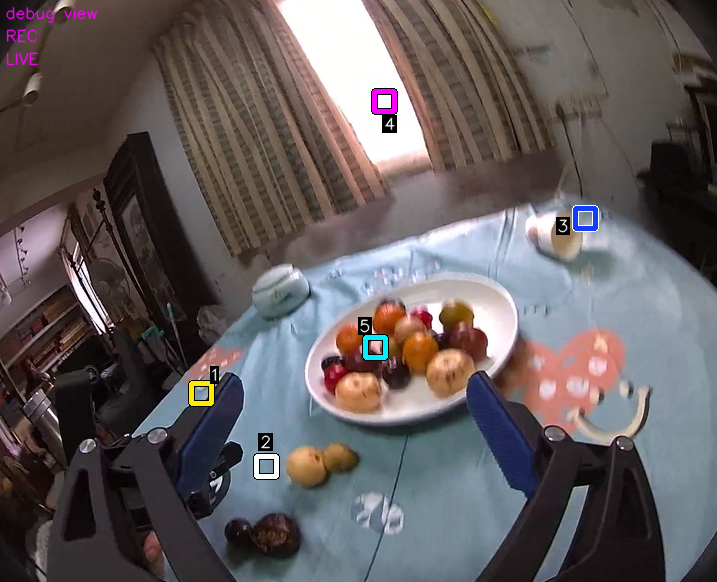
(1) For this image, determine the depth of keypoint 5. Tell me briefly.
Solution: The distance between the lens and keypoint 5 is 373 mm.
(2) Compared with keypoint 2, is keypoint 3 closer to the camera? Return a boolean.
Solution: False
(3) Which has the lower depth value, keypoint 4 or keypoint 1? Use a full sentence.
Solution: Of keypoint 1 and keypoint 4, the one nearer the lens is keypoint 1.
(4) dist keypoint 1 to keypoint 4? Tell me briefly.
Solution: Straight-line distance, keypoint 1 to keypoint 4: 1111 mm.
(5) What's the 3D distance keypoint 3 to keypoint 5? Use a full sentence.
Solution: The direct distance between keypoint 3 and keypoint 5 works out to 453 mm.
